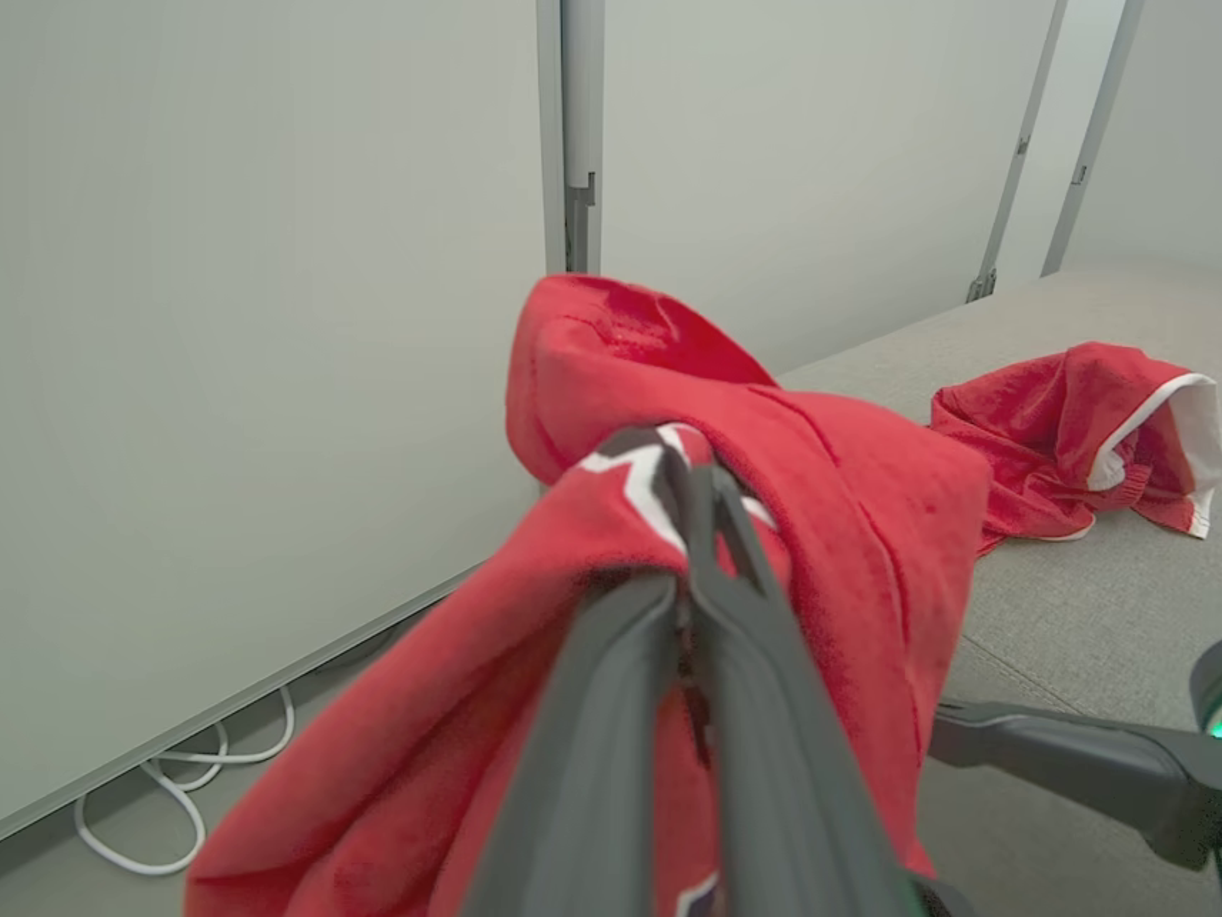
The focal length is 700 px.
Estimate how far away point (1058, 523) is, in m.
0.445
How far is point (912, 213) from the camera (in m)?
1.201
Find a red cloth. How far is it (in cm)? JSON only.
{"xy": [1089, 422], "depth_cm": 42.7}
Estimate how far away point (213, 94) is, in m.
0.456
